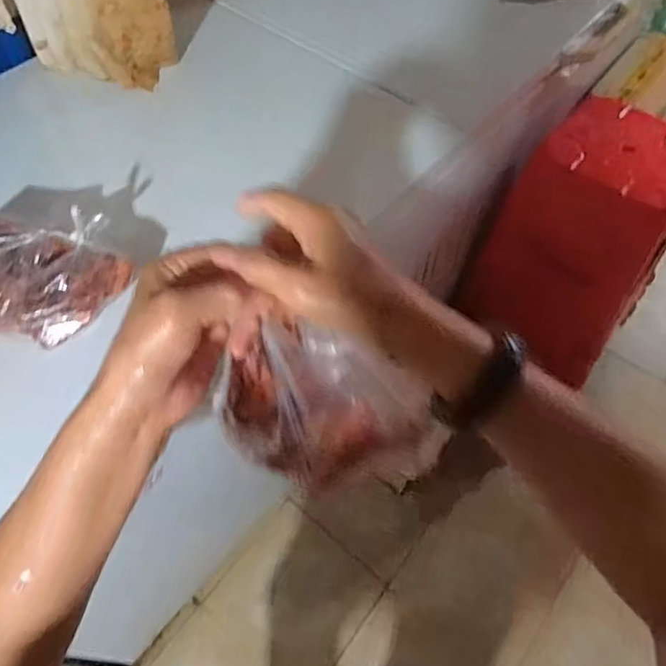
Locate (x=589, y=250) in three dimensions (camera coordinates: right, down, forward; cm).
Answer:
(50.7, -17.8, 115.1)

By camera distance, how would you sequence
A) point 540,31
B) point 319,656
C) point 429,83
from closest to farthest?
point 429,83 → point 540,31 → point 319,656

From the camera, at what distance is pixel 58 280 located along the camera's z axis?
0.674m

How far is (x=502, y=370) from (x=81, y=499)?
0.796 ft

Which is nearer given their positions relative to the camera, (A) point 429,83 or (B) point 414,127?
(B) point 414,127

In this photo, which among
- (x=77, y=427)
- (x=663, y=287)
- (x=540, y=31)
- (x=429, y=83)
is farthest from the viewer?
(x=663, y=287)

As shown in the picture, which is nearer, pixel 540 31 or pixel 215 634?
pixel 540 31

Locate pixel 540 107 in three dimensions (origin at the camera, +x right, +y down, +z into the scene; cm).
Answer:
(43.2, -48.5, 116.5)

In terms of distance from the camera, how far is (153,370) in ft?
1.013

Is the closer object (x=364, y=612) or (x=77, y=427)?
(x=77, y=427)

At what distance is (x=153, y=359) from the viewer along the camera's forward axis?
1.005 ft

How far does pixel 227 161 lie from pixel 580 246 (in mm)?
723

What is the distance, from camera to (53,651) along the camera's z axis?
359mm

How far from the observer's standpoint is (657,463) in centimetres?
31.8

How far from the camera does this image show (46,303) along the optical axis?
66.4 centimetres

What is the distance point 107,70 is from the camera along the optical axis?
3.171 feet

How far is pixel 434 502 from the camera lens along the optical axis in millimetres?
1530

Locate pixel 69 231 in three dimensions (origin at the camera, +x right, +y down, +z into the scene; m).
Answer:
(-0.352, -0.141, 0.721)

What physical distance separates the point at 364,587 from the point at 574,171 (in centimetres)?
107.5

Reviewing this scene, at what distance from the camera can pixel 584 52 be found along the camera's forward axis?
3.631 feet

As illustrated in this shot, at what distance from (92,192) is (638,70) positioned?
1.389 meters

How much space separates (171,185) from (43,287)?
0.930ft

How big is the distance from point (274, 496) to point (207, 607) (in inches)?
11.52
